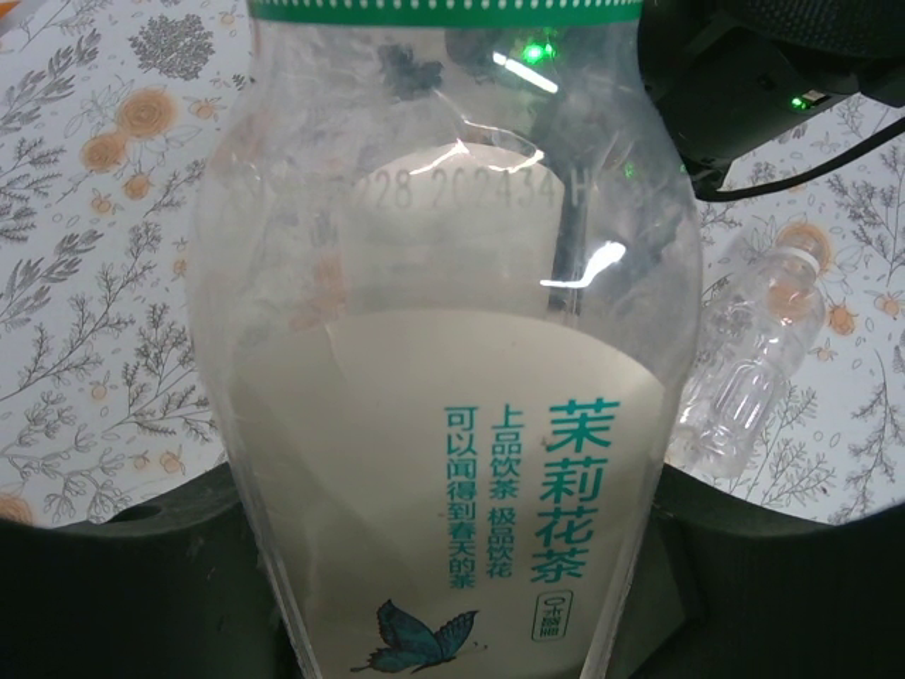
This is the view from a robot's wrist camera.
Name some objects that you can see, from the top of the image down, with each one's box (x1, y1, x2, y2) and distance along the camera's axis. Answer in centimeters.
- black electronic device: [639, 0, 905, 199]; 16.3 cm
- clear empty plastic bottle: [667, 233, 826, 477]; 37.9 cm

